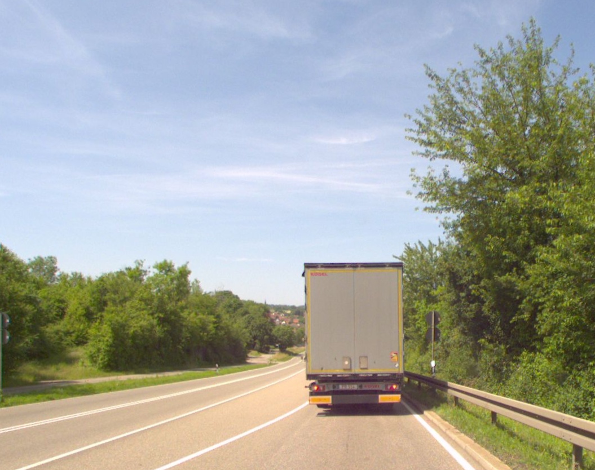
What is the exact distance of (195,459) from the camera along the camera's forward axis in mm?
8025

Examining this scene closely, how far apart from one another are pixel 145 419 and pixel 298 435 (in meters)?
5.31

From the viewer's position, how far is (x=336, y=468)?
7.05 metres

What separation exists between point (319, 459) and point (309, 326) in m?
6.23

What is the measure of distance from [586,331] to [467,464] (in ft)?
21.1

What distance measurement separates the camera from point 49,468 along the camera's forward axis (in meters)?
7.69

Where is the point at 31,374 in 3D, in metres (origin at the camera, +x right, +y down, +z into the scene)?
(-18.43, 9.84, 39.80)

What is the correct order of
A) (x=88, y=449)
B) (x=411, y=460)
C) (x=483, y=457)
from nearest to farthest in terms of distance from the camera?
(x=483, y=457)
(x=411, y=460)
(x=88, y=449)

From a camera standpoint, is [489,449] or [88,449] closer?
[489,449]

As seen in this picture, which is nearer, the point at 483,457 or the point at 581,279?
the point at 483,457

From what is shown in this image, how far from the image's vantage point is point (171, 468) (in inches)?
291

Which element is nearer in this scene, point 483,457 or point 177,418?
point 483,457

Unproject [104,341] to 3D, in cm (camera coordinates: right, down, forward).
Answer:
(-1636, 921, 4853)

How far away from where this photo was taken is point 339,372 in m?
13.8

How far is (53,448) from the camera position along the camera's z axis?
9694 mm

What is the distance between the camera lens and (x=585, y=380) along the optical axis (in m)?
10.7

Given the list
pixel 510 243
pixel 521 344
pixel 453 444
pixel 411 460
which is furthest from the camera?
pixel 521 344

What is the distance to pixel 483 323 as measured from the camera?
2107 cm

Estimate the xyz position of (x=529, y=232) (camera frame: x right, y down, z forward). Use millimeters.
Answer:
(6800, -108, 15612)

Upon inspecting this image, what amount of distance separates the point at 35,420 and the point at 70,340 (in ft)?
200

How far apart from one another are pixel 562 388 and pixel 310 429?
5.93 metres

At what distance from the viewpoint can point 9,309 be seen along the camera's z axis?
34290 millimetres

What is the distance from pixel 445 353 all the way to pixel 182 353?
48.4 meters
